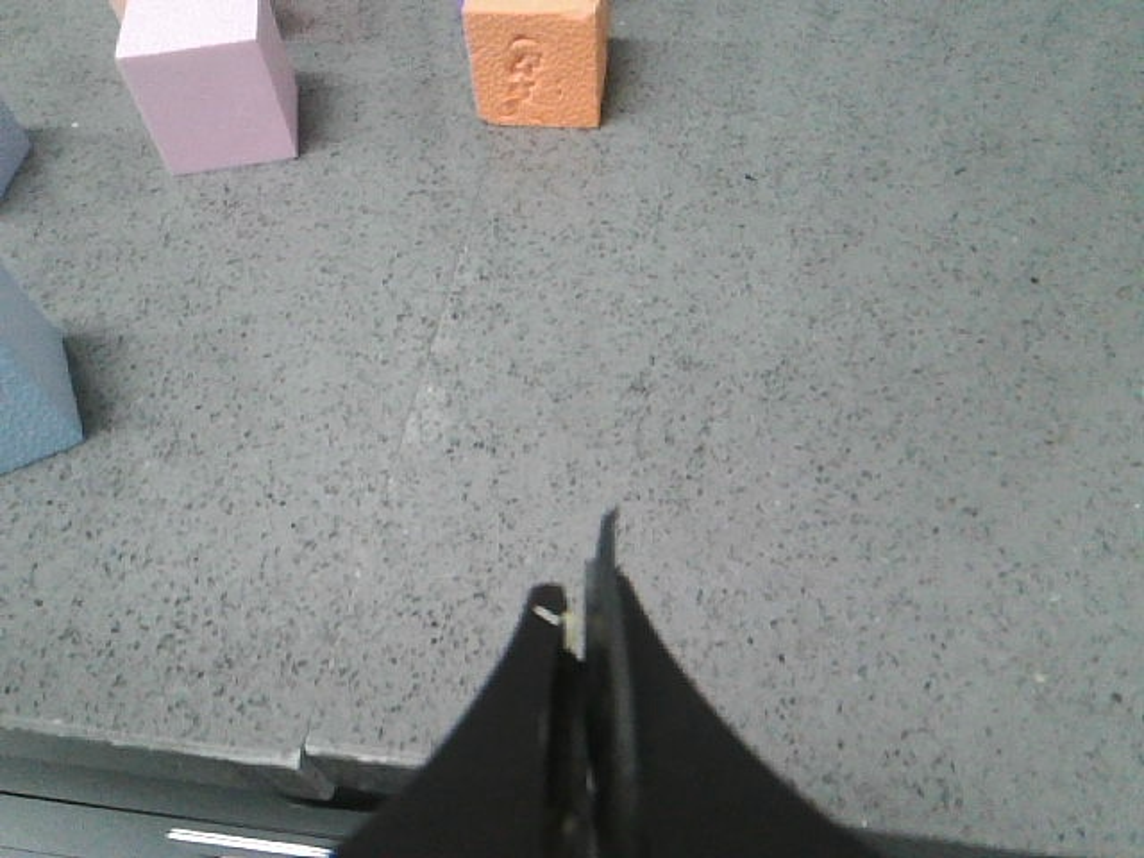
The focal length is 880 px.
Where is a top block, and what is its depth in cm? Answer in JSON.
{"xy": [538, 52], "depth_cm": 40.2}
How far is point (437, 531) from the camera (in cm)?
30.0
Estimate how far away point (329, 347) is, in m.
0.35
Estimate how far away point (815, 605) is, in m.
0.28
